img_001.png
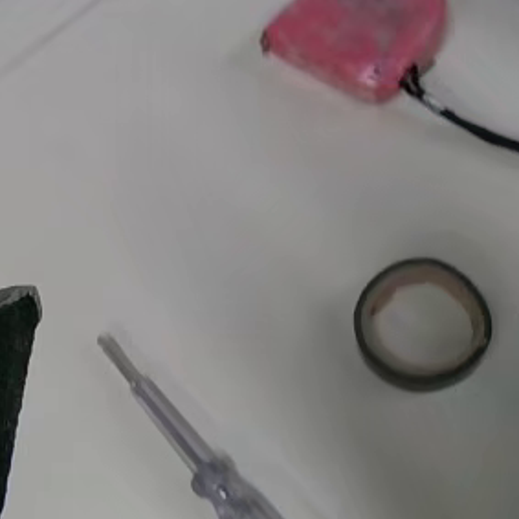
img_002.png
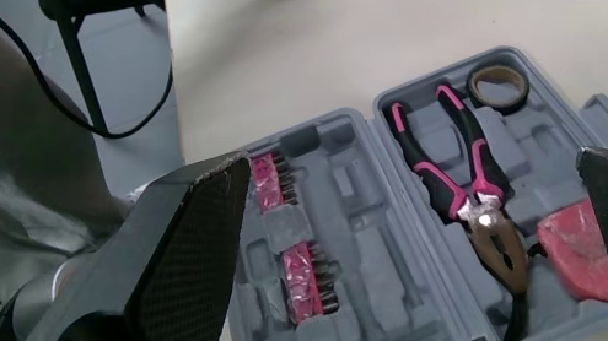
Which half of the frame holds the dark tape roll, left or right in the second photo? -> Right.
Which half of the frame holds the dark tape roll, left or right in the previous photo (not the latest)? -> Right.
